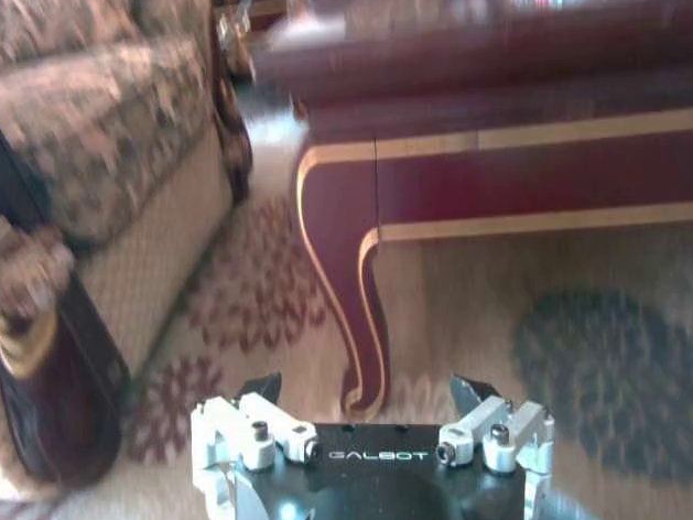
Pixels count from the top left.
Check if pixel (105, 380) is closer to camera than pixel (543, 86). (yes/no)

no

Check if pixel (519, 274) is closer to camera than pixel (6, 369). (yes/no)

no

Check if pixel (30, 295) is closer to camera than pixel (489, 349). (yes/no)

yes

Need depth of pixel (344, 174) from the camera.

around 49.0 cm

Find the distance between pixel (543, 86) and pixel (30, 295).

around 70.8 cm

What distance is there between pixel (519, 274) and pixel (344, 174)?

around 65.5 cm

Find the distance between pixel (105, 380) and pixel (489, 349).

around 79.2 cm

